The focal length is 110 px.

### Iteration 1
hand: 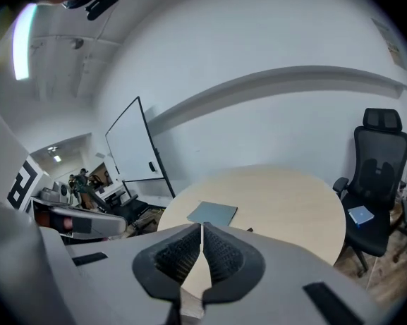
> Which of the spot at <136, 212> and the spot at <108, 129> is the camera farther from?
The spot at <108, 129>.

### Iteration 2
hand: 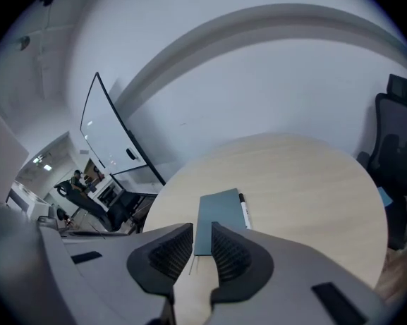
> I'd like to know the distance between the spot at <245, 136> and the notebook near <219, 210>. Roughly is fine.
65cm.
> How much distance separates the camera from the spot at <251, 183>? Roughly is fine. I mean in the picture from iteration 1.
70cm.
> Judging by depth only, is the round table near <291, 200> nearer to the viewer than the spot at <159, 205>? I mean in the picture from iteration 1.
Yes.
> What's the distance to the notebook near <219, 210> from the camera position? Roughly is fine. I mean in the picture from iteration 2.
36cm.
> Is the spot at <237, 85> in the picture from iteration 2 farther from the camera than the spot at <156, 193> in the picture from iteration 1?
No.
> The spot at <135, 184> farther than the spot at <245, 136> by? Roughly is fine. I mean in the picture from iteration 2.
131cm.
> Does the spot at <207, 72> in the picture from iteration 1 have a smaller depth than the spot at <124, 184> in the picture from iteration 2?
Yes.
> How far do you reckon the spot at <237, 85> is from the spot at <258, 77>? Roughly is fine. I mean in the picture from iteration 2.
14cm.
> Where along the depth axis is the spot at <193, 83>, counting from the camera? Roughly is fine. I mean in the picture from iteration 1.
89cm.
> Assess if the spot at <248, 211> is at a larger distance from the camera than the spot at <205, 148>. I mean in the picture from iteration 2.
No.
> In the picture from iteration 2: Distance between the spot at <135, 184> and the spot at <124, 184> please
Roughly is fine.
72cm.
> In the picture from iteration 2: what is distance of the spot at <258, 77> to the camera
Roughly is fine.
55cm.
